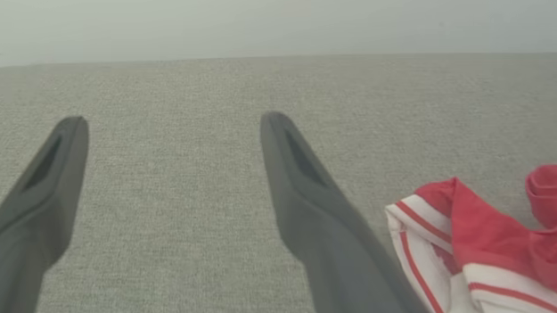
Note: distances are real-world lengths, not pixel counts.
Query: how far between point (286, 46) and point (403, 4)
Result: Approx. 6.9 inches
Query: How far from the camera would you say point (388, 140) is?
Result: Approx. 13.5 inches
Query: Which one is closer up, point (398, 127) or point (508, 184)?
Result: Point (508, 184)
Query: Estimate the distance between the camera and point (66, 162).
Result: Approx. 3.3 inches
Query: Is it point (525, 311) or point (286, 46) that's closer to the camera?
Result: Point (525, 311)
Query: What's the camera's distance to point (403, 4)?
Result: Approx. 25.4 inches
